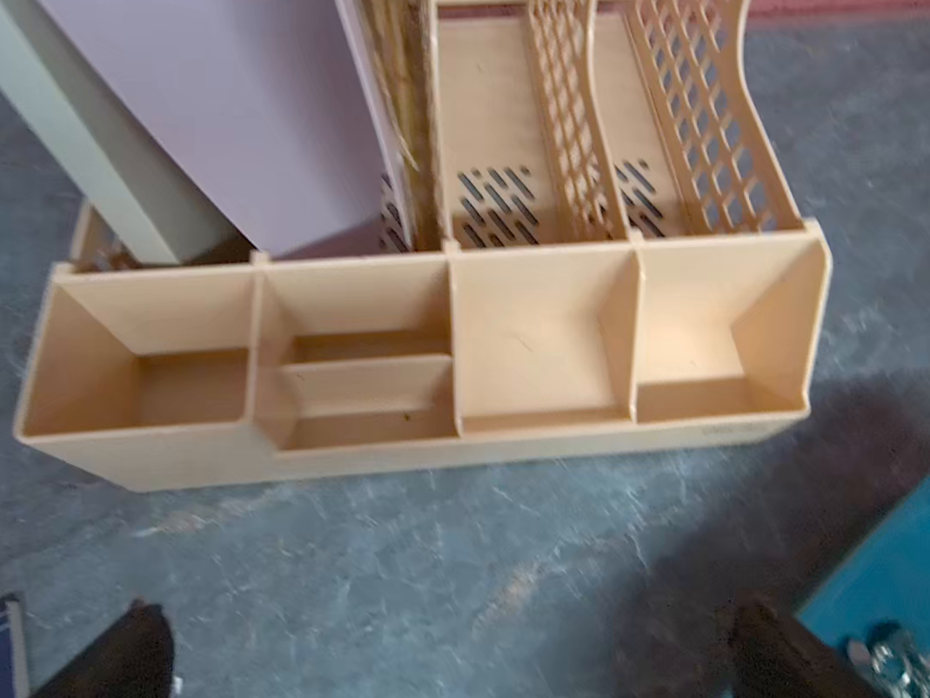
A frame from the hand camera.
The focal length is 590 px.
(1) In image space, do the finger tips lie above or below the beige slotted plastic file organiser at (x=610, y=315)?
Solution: below
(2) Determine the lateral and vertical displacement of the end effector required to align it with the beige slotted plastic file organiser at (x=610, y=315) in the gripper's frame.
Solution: 0.078 meters to the right and 0.049 meters down
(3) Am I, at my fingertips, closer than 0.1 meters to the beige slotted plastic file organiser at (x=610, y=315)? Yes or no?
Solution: no
